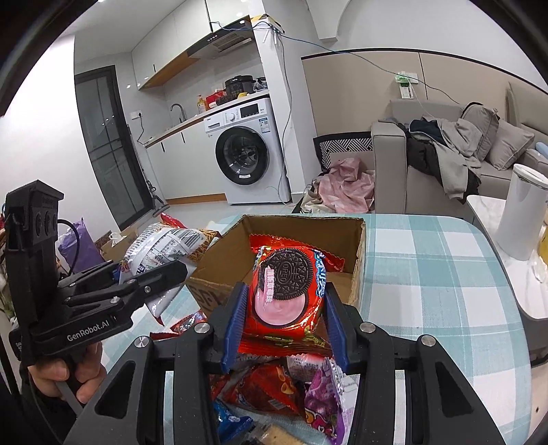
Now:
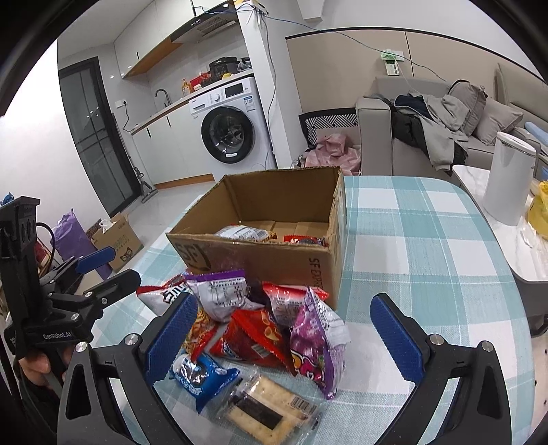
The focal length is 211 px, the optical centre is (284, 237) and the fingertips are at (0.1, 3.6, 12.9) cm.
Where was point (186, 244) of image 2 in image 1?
[201, 288]
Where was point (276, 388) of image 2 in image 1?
[287, 437]
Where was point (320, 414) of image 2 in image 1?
out of view
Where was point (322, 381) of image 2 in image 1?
[332, 433]
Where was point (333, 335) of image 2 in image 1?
[346, 399]
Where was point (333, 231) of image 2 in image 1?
[355, 290]
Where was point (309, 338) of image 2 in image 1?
[324, 400]
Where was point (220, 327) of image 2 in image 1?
[234, 375]
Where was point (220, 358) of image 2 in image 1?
[234, 406]
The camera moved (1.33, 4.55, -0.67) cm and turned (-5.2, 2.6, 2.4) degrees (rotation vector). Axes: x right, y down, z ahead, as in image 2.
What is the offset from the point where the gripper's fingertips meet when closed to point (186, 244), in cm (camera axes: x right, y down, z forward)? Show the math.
In image 1: (201, 288)
Lens distortion: too large to triangulate
Estimated depth ≈ 24.8 cm
Right of the camera ≈ -12.5 cm
Down from the camera ≈ 0.9 cm
Offset = (right, down, depth) - fingertips = (-12.5, 0.9, 24.8) - (0.1, 3.6, 12.9) = (-12.6, -2.7, 11.9) cm
Between the fingers? no
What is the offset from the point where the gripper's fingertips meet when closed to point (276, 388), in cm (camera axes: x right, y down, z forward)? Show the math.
In image 1: (287, 437)
Lens distortion: too large to triangulate
Estimated depth ≈ 17.1 cm
Right of the camera ≈ -0.8 cm
Down from the camera ≈ 15.2 cm
Offset = (right, down, depth) - fingertips = (-0.8, 15.2, 17.1) - (0.1, 3.6, 12.9) = (-0.9, 11.6, 4.2) cm
Between the fingers? no
